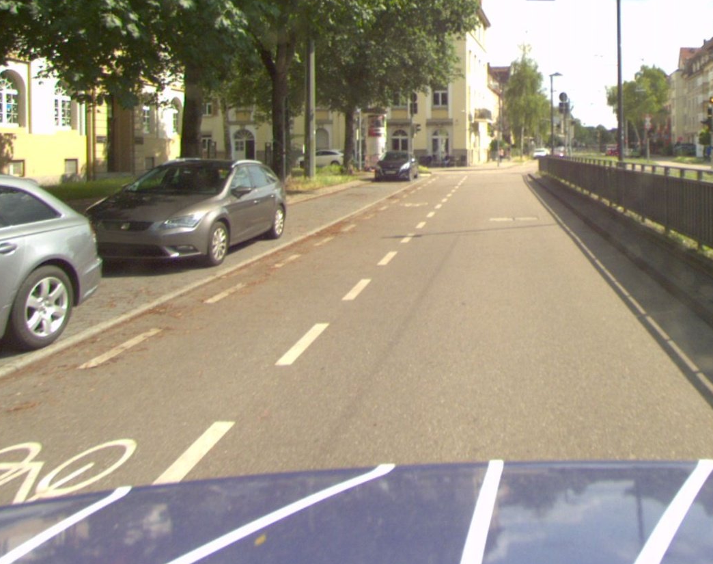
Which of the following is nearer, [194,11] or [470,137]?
[194,11]

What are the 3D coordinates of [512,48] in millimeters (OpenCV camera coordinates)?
(19120, -28184, 71092)

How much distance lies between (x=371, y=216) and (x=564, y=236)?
20.4 feet

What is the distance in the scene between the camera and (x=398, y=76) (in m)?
32.2

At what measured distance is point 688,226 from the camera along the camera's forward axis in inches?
273

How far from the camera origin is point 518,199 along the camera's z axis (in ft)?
62.9

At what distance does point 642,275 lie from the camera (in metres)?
7.14

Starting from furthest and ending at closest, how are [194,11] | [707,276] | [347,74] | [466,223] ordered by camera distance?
[347,74] > [466,223] > [194,11] > [707,276]

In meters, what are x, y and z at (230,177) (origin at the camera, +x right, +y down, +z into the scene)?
(-1.87, -1.68, 10.32)

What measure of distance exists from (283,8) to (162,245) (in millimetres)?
9190

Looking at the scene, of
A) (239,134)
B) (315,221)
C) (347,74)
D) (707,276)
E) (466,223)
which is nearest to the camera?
(707,276)

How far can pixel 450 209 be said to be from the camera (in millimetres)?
16867

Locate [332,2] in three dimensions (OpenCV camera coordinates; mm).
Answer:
(-466, -5361, 11691)

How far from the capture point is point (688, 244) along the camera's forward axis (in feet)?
22.9

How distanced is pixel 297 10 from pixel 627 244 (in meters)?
8.07

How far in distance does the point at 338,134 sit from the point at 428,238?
4587 cm

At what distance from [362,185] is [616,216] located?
16524mm

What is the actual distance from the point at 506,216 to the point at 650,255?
6.38m

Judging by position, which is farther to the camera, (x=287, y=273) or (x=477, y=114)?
(x=477, y=114)

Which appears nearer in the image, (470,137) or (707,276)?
(707,276)

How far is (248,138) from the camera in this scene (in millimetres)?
59157

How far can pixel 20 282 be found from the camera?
18.6 ft

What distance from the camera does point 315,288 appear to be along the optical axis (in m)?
8.34
